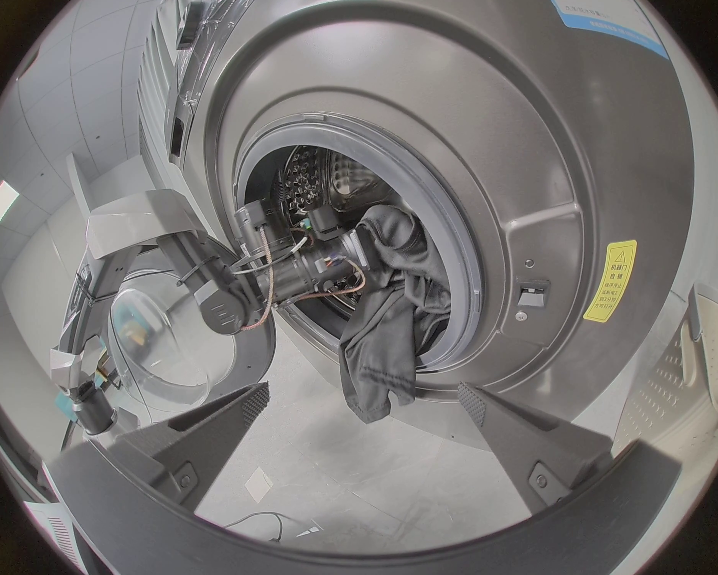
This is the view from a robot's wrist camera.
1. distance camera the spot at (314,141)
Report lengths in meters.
Roughly 0.118 meters from the viewpoint.
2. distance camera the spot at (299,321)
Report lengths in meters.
Roughly 0.376 meters from the viewpoint.
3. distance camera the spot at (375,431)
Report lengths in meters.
Roughly 0.477 meters from the viewpoint.
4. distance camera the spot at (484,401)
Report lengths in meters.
Roughly 0.070 meters from the viewpoint.
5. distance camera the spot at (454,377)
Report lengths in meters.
Roughly 0.210 meters from the viewpoint.
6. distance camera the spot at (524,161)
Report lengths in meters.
Roughly 0.066 meters from the viewpoint.
